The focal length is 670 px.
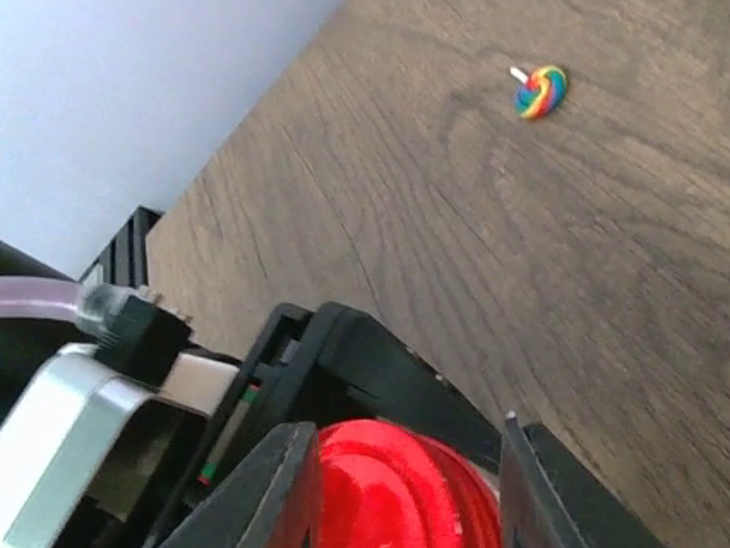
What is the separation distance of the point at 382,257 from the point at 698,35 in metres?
0.181

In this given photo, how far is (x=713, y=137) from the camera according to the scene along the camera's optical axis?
0.786ft

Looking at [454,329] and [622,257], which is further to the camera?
[454,329]

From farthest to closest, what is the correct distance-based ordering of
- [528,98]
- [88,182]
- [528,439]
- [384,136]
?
[88,182], [384,136], [528,98], [528,439]

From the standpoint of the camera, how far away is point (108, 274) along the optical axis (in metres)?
0.630

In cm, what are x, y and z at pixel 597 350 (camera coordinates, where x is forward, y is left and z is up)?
(24.2, -8.5, -2.8)

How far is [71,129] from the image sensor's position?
59.1 cm

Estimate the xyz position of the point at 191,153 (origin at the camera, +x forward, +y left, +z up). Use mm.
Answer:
(637, 165, 115)

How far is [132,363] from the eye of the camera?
0.149 m

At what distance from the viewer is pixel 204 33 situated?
0.568m

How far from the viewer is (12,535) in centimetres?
13.3

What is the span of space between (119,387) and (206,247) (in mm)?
376

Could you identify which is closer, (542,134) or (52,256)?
(542,134)

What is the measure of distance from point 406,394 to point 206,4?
1.555ft

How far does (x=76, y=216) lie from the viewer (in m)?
0.647

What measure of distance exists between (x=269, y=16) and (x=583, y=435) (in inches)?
18.47

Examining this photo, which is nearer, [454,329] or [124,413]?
[124,413]

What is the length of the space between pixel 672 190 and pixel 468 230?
0.320ft

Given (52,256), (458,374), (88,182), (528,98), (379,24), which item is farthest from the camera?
(52,256)

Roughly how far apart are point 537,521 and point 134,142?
1.981 feet

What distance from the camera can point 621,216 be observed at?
25.6cm

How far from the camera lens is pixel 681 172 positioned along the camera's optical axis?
245mm

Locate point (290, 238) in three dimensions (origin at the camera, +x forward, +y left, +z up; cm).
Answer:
(42.6, 4.7, 2.3)
